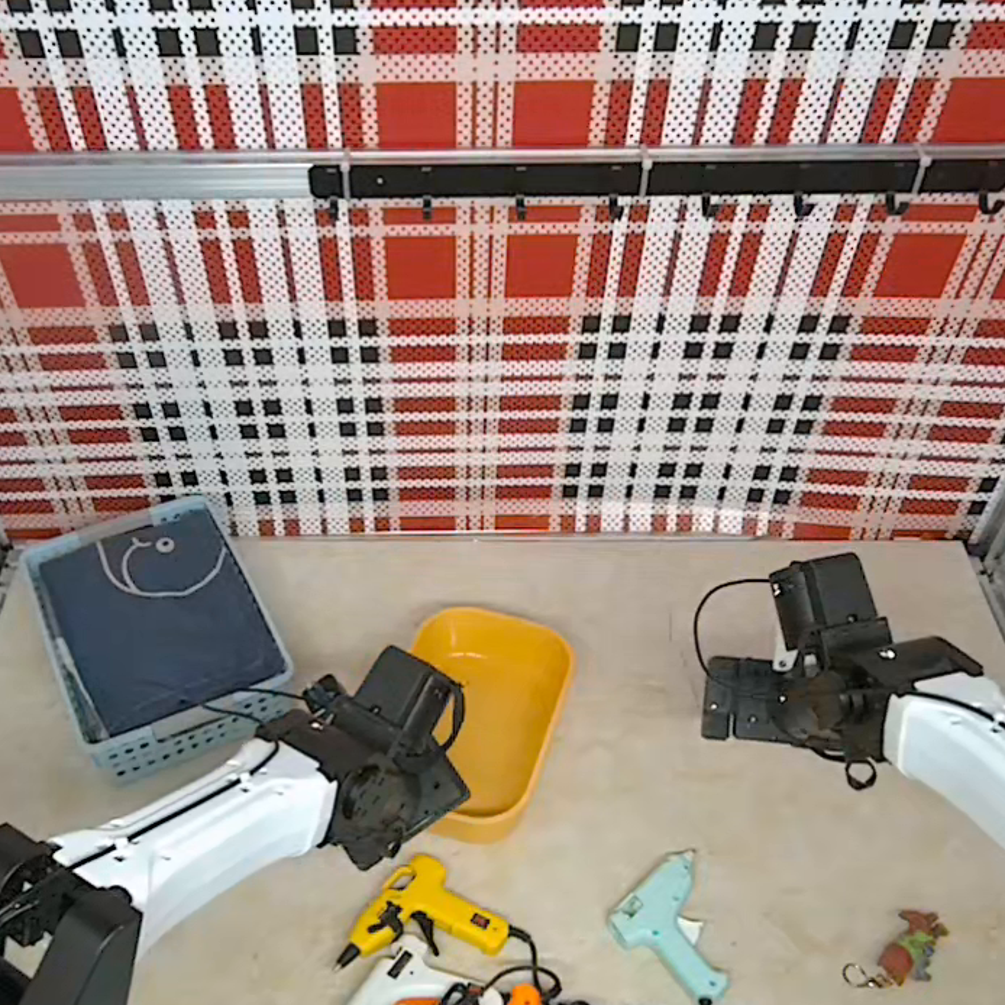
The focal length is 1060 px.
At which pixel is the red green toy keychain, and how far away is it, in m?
(908, 957), 0.904 m
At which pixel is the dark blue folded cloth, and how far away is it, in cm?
(152, 621), 108.2 cm
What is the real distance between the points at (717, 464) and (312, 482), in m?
0.470
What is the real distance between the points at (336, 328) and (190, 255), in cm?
15.7
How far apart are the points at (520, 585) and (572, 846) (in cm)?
33.7
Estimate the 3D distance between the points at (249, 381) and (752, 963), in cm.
75.6
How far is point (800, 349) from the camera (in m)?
1.095
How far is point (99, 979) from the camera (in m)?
0.467
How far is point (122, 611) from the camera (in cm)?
109.3
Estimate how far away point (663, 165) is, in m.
0.911
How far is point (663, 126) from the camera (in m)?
0.906
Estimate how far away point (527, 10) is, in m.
0.832
